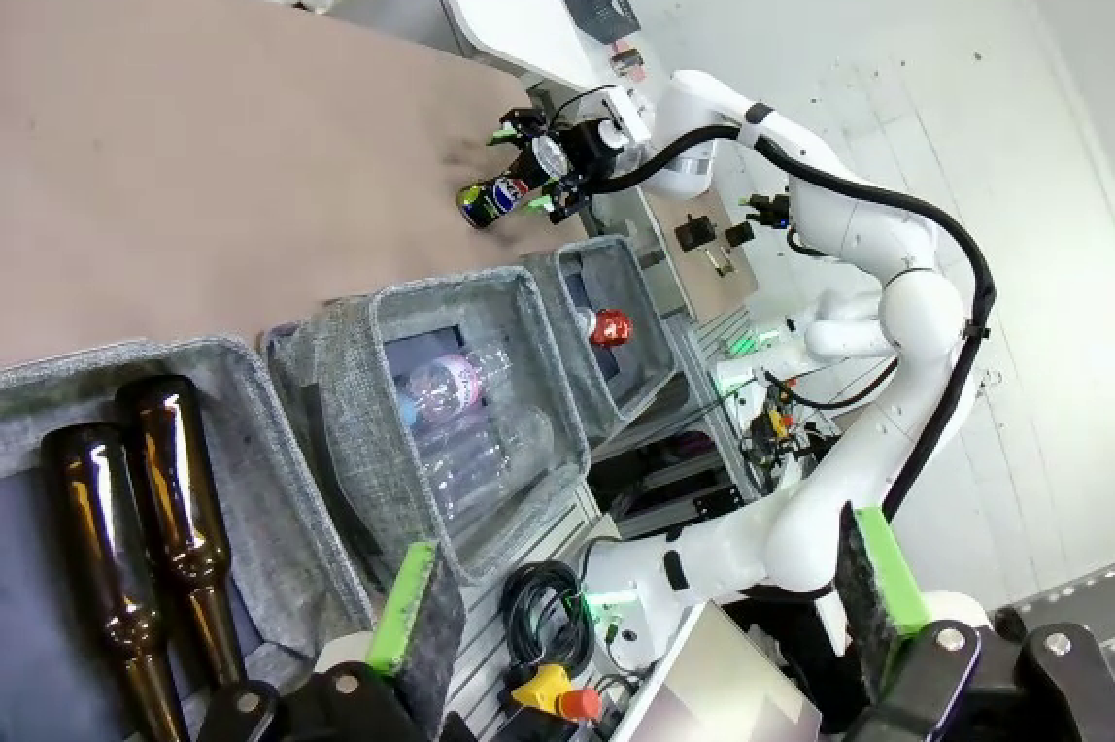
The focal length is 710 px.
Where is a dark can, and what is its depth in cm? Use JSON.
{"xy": [540, 164], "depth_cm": 78.2}
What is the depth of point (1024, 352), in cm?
321.1
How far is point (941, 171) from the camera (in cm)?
317.8
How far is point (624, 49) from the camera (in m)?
2.21
